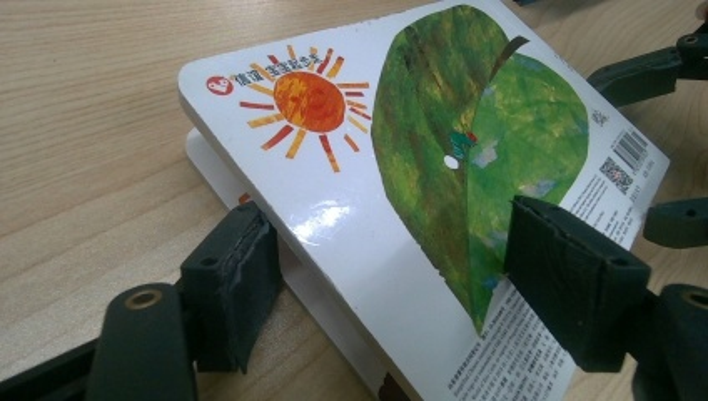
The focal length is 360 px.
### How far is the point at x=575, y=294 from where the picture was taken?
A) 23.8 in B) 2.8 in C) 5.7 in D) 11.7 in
B

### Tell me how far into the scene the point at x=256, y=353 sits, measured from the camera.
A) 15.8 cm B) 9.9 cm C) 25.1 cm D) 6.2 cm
B

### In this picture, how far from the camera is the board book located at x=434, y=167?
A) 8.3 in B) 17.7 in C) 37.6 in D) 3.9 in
D

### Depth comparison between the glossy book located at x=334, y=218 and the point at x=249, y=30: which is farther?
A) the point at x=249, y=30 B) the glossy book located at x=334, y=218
A

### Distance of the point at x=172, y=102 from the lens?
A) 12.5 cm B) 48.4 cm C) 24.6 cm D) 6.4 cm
A

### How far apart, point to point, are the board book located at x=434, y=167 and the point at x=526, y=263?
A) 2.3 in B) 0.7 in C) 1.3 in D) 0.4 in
C

